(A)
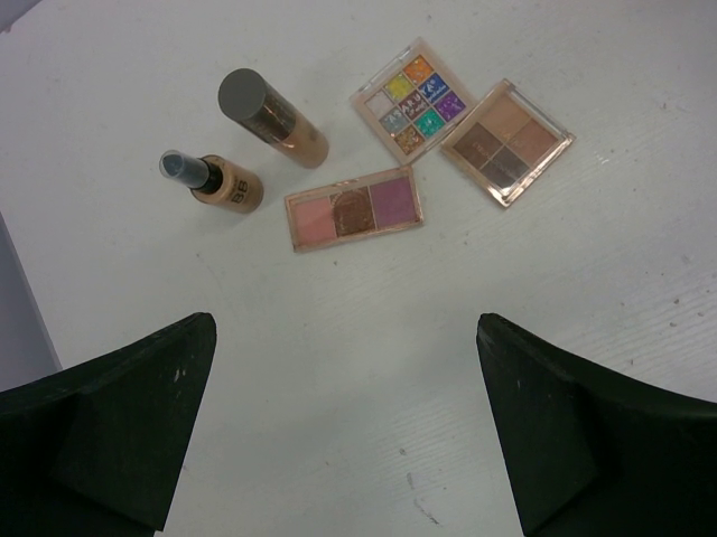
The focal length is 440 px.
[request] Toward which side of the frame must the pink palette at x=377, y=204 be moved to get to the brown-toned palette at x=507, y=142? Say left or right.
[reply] right
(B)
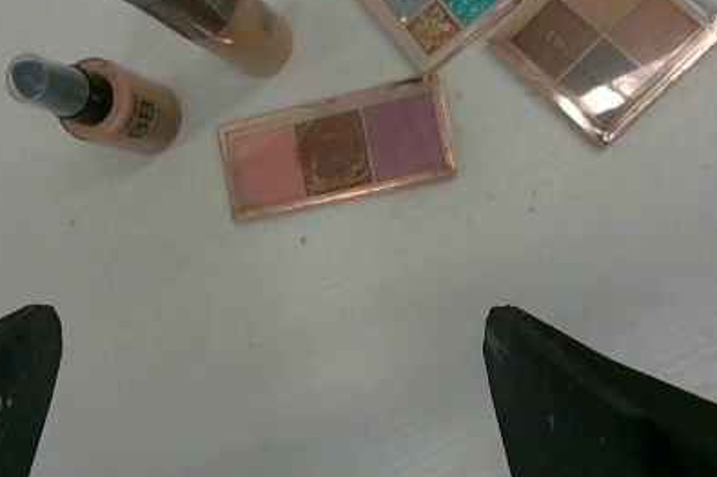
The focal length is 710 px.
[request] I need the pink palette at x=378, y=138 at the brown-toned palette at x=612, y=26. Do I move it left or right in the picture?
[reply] right
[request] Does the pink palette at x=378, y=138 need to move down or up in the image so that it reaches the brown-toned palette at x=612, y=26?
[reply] up
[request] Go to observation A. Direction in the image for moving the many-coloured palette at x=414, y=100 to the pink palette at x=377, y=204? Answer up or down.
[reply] down
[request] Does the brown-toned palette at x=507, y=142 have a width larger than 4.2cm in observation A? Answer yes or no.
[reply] yes
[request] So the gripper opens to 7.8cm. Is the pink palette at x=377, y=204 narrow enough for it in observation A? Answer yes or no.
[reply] yes
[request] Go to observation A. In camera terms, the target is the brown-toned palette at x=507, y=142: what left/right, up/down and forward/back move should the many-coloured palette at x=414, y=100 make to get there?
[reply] right: 6.5cm, then down: 3.7cm, then back: 1.7cm
